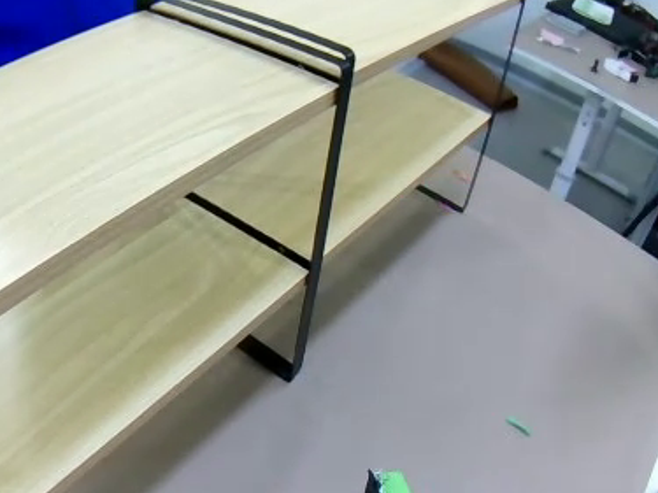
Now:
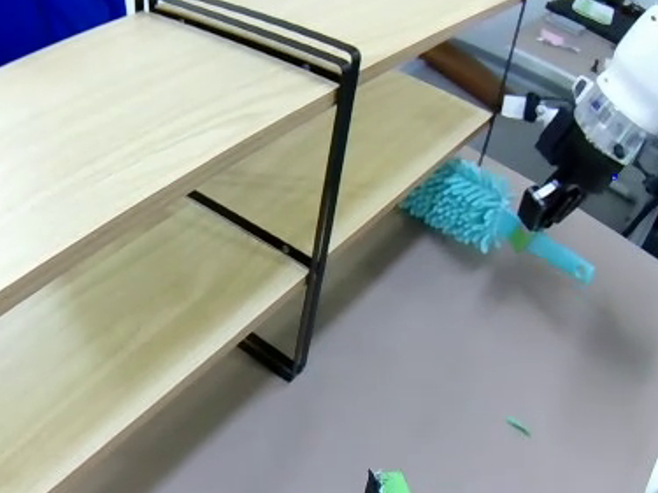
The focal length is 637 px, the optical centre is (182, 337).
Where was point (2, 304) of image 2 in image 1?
[2, 304]
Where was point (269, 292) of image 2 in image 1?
[268, 292]
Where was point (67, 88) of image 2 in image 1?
[66, 89]
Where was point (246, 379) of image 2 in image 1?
[245, 380]
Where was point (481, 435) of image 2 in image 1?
[480, 435]
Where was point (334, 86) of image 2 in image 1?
[333, 87]
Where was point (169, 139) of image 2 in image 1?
[168, 140]
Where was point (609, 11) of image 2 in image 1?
[609, 11]
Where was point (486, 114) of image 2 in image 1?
[485, 115]
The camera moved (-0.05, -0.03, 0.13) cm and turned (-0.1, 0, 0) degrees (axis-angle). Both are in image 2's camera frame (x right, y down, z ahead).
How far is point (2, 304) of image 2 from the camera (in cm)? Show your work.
Same point in image 1: (2, 304)
Lens distortion: small
Corrected for the turn = (2, 304) rotated by (0.1, 0, 0) degrees = (2, 303)
Disparity in y = 303 - 304 = -1 px, too small to triangulate
Depth by eye ≈ 28.6 cm
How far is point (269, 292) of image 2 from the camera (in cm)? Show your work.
Same point in image 1: (268, 292)
Lens distortion: small
Corrected for the turn = (268, 292) rotated by (0.1, 0, 0) degrees = (268, 291)
Disparity in x = 268 - 269 = -1 px, too small to triangulate
Depth by eye ≈ 52.9 cm
